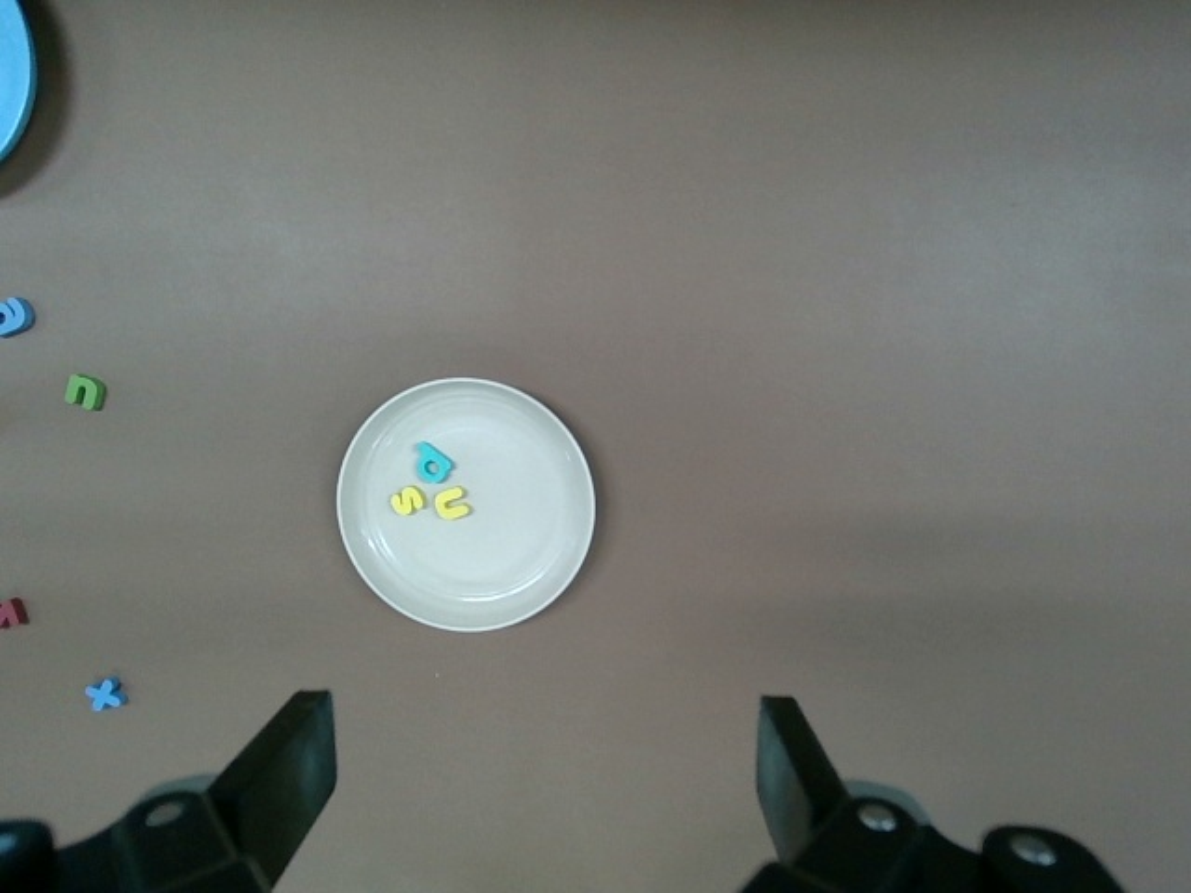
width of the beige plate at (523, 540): 0.199 meters
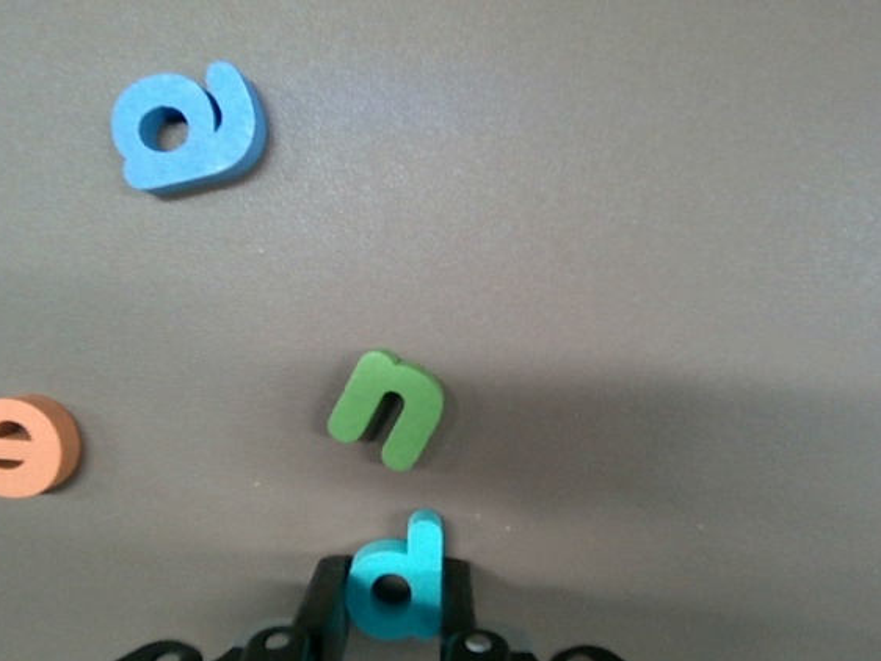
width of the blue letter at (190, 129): 0.025 meters
